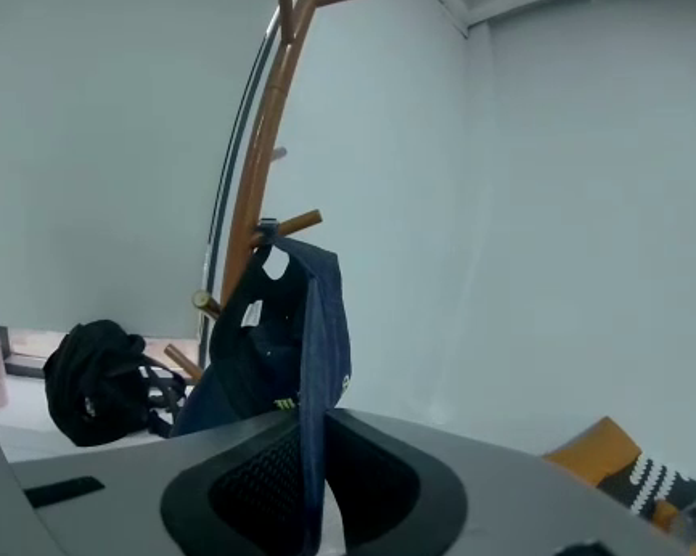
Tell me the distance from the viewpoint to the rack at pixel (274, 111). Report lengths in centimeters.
25.9 cm.
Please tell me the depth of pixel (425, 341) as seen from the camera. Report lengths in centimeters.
114.5 cm.
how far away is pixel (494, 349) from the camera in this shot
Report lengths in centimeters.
100.3 cm.
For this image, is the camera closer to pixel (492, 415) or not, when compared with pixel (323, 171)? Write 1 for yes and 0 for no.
0
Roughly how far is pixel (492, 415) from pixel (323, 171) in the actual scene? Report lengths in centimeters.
125.0 cm.
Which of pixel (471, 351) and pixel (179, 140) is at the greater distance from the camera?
Pixel (471, 351).
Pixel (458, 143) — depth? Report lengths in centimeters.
111.1 cm.
